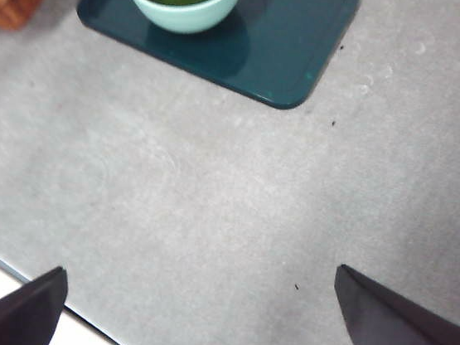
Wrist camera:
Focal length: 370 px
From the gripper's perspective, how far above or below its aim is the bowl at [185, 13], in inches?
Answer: up by 3.8
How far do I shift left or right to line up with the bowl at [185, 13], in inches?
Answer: left by 0.6
